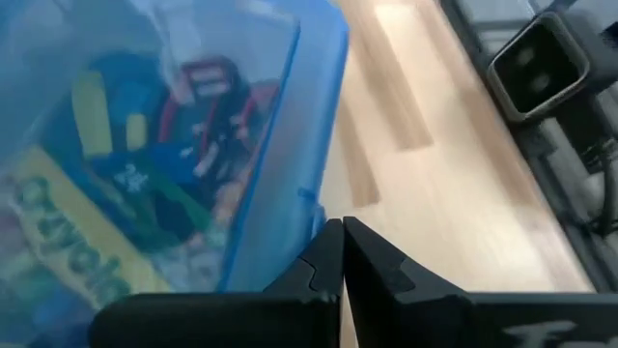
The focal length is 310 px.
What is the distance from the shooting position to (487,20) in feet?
0.78

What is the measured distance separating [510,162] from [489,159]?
0.01 meters

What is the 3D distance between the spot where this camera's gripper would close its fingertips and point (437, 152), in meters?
0.10

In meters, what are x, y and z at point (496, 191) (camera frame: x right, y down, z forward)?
(0.106, 0.009, 0.178)

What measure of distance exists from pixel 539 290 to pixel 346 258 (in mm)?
137

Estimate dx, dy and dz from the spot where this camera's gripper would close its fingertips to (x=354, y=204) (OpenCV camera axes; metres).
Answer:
(0.012, -0.005, 0.052)

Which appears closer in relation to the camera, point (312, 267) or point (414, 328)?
point (414, 328)

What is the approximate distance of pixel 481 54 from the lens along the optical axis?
21.8 cm

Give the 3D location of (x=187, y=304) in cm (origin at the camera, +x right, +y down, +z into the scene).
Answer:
(-1.4, 1.4, 3.5)

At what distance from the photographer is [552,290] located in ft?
0.54

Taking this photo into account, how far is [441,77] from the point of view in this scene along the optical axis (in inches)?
8.11

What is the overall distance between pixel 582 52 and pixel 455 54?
0.08 metres

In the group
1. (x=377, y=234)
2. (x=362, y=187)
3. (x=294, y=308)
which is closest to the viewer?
(x=294, y=308)

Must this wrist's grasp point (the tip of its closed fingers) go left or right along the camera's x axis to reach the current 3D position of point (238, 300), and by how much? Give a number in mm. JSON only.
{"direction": "left", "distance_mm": 19}

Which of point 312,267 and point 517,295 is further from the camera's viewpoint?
point 312,267

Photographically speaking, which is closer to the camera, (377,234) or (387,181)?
(377,234)

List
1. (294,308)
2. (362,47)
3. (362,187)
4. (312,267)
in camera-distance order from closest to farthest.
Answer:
(294,308) → (312,267) → (362,187) → (362,47)

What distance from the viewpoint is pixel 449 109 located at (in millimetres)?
197

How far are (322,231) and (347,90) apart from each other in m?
0.12

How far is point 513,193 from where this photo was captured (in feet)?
0.59

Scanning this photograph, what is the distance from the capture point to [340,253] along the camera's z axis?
0.254 ft

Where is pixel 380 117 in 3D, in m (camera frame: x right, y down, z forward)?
(0.041, -0.035, 0.185)

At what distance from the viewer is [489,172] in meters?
0.18

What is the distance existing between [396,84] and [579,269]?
14.5 centimetres

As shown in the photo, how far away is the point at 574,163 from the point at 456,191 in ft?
0.23

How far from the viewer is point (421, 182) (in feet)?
0.57

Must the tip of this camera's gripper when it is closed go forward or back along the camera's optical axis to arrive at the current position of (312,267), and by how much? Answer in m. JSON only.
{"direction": "back", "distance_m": 0.040}
